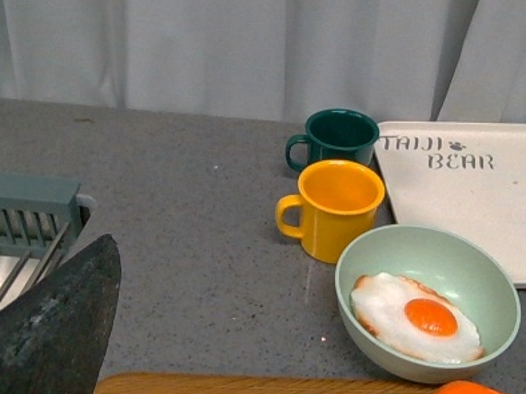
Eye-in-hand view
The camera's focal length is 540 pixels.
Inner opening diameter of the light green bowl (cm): 12.1 cm
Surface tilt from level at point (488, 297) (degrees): 64°
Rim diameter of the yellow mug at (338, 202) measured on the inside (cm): 6.9 cm
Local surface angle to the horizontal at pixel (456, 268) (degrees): 64°
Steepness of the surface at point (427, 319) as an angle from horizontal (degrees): 5°
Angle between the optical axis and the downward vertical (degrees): 52°
